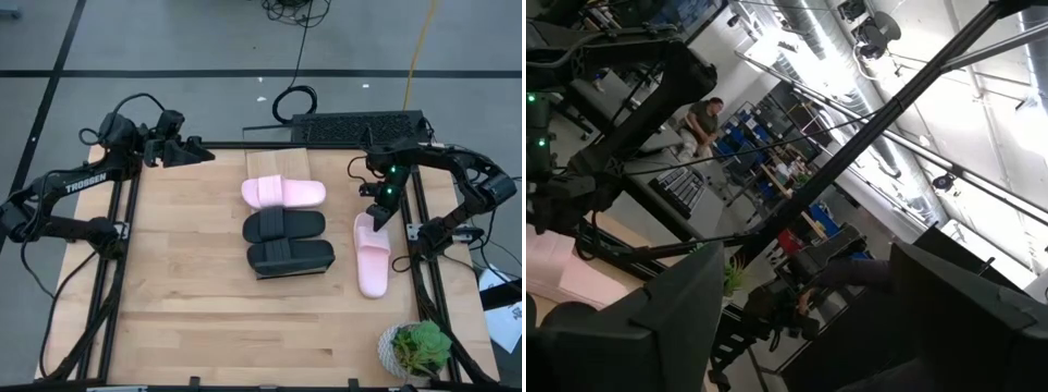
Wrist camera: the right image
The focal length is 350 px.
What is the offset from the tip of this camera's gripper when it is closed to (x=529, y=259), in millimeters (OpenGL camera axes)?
(-375, -71, -380)

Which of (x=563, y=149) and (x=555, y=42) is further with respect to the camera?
(x=563, y=149)

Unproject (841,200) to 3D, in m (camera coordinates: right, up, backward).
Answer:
(0.797, -0.075, -5.251)

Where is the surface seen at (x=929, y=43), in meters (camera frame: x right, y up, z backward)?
(1.384, 1.468, -3.423)

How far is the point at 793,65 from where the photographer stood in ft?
16.43

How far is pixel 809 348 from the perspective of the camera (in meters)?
2.76

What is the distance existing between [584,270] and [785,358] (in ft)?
8.75

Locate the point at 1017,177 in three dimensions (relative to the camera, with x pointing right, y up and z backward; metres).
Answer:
(2.499, 0.194, -3.837)

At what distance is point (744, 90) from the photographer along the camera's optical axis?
497.9 cm

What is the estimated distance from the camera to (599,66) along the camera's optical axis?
1.529ft

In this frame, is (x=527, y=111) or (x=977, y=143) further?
(x=977, y=143)

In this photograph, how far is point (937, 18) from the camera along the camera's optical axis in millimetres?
3121

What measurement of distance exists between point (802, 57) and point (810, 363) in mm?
3992

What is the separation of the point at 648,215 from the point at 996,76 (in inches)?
127.60

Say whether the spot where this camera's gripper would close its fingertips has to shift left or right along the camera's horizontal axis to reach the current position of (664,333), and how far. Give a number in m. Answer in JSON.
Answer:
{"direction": "left", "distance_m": 0.030}

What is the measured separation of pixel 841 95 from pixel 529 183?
15.921ft

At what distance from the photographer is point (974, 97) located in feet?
11.24

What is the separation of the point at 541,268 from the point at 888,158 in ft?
16.26

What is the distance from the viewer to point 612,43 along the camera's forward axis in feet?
1.55

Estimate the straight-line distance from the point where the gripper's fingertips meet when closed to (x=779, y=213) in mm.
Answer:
718

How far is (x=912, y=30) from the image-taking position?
3482 mm

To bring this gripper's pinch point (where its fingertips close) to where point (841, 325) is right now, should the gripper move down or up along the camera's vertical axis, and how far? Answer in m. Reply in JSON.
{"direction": "down", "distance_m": 0.975}

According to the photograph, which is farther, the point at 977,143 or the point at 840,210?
the point at 840,210

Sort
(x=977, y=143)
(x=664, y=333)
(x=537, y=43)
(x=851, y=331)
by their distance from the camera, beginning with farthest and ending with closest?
(x=977, y=143), (x=851, y=331), (x=537, y=43), (x=664, y=333)

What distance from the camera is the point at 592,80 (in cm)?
101.9

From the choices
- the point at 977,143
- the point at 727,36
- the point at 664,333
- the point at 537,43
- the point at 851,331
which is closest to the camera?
the point at 664,333

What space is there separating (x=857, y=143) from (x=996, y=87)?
9.964 ft
